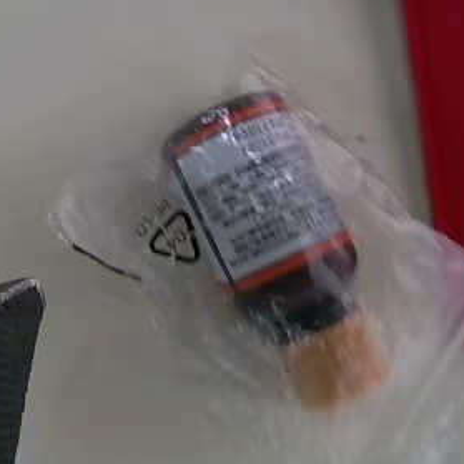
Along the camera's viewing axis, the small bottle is 0.126m out.
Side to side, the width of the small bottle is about 0.028m.
